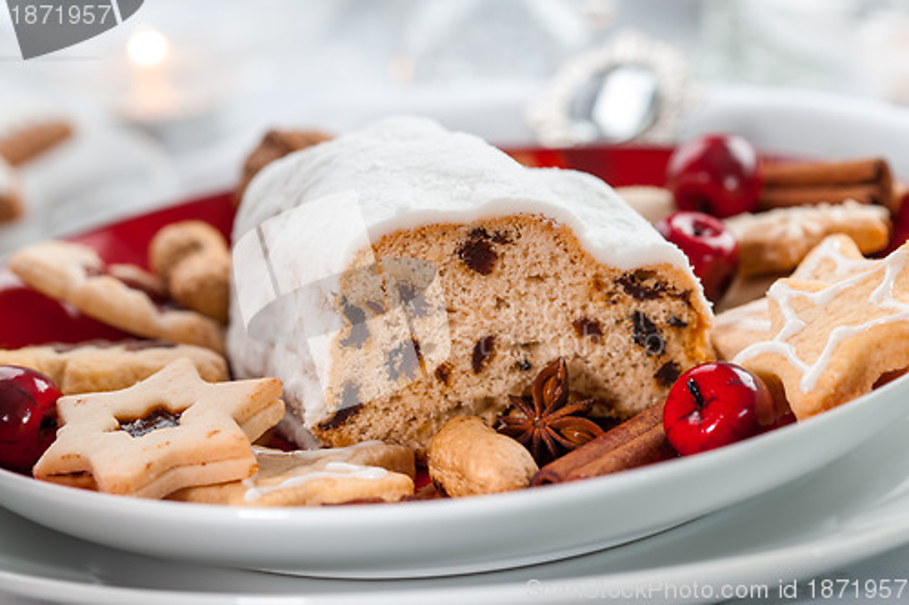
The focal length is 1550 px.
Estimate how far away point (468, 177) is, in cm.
38.9
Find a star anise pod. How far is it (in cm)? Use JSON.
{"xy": [549, 416], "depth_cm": 38.5}
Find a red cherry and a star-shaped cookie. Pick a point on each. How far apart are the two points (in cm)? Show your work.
Red cherry: at (719, 407), depth ≈ 35.4 cm
Star-shaped cookie: at (162, 433), depth ≈ 35.9 cm
Gap in the image plane ≈ 12.8 cm
Depth gap = 35.9 − 35.4 = 0.5 cm
Total distance = √(gap in the image plane² + depth gap²) = √(12.8² + 0.5²) = 12.8 cm
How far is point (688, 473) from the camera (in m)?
0.315
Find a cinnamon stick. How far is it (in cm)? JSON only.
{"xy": [613, 451], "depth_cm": 36.0}
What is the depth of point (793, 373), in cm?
36.1
